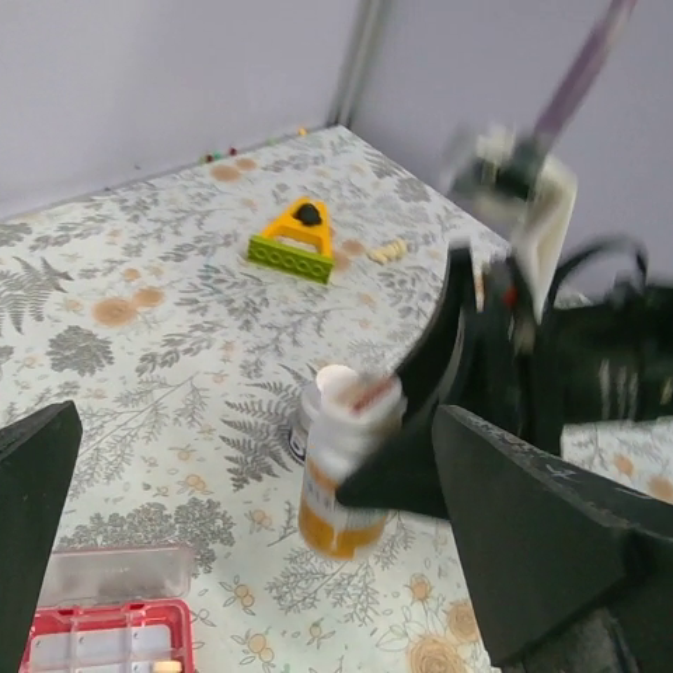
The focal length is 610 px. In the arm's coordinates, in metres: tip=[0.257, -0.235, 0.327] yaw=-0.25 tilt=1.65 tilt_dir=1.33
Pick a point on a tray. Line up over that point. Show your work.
Tray: at (114, 647)
Going straight down, the gripper lands: below the picture
Error right in the picture ≈ -0.041 m
Error up in the picture ≈ 0.042 m
Picture right, in the arm's axes = (cos(yaw), sin(yaw)) = (cos(-0.25), sin(-0.25)) = (0.969, -0.247)
Picture up, in the arm's axes = (-sin(yaw), cos(yaw)) = (0.247, 0.969)
Move = error right * picture right + error up * picture up = -0.041 * (0.969, -0.247) + 0.042 * (0.247, 0.969) = (-0.029, 0.051) m
Target = tip + move = (0.257, -0.235) + (-0.029, 0.051) = (0.228, -0.184) m
Length of the move = sqrt((-0.029)^2 + 0.051^2) = 0.059 m
Lined up before the move (within 0.02 m)? 0.059 >= 0.02, so no
